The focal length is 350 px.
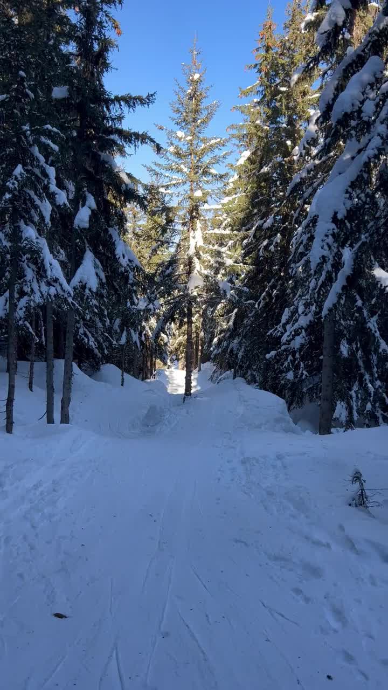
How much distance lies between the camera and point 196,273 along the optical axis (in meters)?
16.2

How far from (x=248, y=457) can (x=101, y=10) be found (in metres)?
14.2

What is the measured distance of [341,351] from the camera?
10.6m

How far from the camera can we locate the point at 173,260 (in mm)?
17250

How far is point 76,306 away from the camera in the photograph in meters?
10.5

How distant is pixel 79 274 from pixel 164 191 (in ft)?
27.7

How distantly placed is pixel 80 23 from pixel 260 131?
8.34m

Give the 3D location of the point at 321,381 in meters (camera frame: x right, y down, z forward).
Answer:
(3.97, 1.14, 10.70)

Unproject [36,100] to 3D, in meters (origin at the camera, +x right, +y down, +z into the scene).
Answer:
(-4.26, -6.60, 9.33)

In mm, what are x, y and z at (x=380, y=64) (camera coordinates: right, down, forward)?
(3122, -4695, 5789)

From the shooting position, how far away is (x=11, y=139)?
9.02 m

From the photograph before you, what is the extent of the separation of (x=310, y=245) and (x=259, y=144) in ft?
30.0

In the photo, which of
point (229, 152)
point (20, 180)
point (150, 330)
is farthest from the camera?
point (150, 330)

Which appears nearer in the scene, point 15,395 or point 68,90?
point 68,90

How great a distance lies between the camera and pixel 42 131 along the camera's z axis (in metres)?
8.86

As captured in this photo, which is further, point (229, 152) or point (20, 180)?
point (229, 152)

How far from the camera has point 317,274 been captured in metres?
7.40

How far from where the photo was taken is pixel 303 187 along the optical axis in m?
10.9

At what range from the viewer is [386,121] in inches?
221

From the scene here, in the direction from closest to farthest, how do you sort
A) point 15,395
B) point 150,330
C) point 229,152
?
point 15,395, point 229,152, point 150,330

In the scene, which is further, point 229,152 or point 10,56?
point 229,152

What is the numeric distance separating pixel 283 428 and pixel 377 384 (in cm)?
315

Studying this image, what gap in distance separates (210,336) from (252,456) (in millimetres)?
17680
